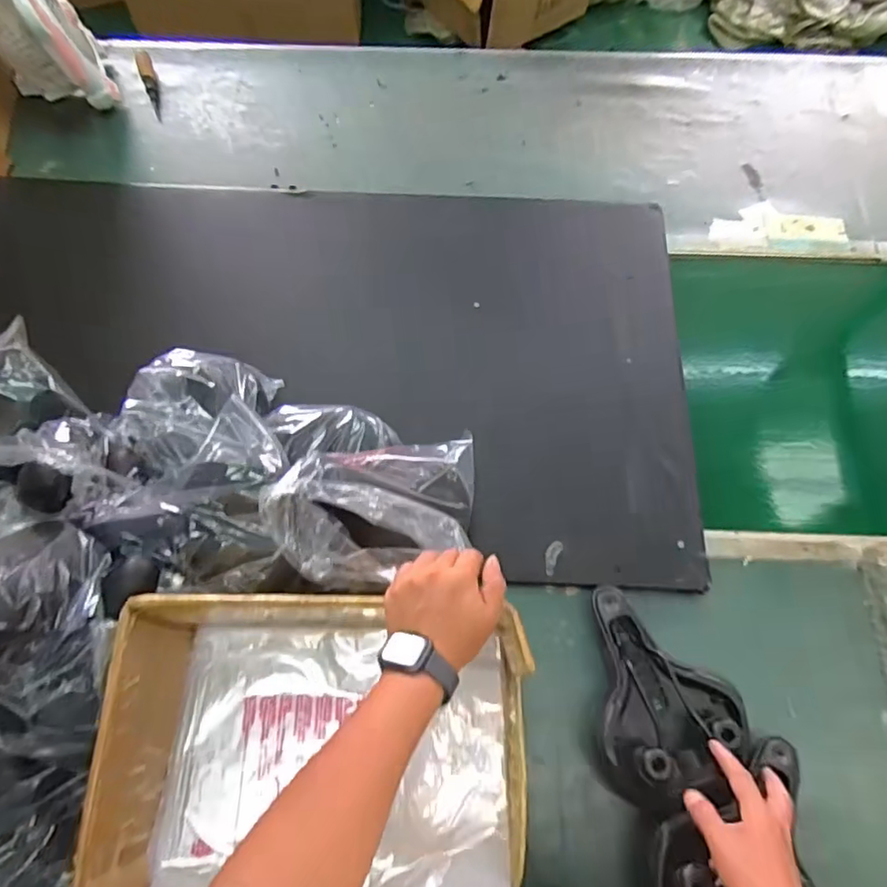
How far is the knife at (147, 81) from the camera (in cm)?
118.7
